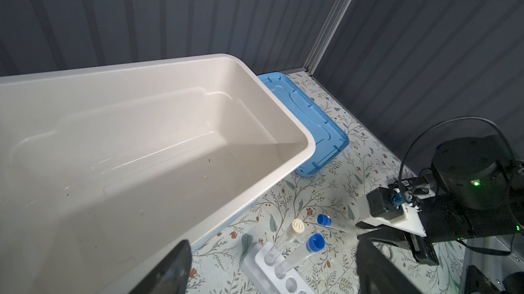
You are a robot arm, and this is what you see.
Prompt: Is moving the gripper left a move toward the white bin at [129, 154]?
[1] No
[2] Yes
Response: [2]

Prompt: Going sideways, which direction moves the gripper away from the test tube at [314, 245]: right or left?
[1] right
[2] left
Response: [2]

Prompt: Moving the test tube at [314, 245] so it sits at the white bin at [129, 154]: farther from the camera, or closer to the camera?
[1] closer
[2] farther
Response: [2]

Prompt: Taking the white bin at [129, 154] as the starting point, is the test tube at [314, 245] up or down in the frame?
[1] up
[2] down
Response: [2]

